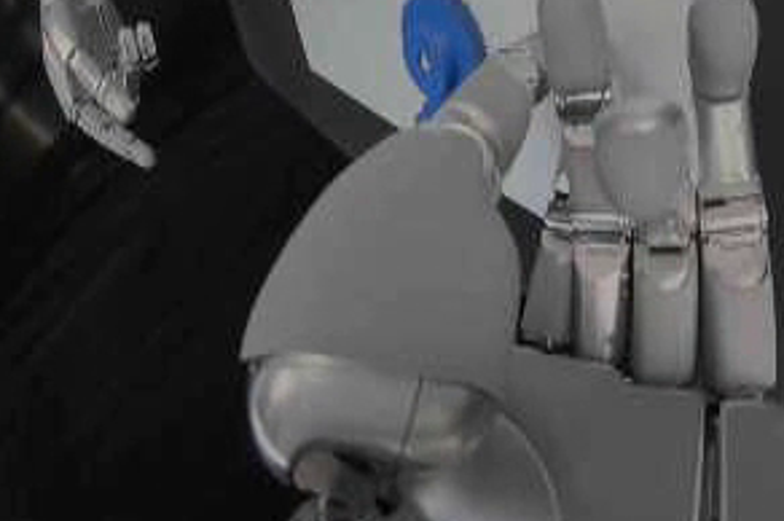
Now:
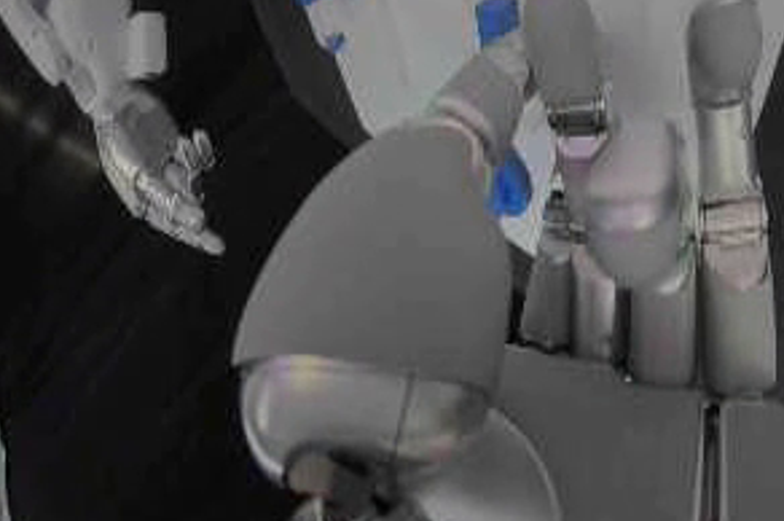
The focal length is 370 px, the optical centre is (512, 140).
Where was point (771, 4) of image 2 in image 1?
out of view
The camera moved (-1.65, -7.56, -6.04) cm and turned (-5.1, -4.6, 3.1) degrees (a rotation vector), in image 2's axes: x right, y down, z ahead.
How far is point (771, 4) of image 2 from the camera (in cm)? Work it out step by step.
Match in image 1: out of view, so can't triangulate
Estimated depth ≈ 10.8 cm
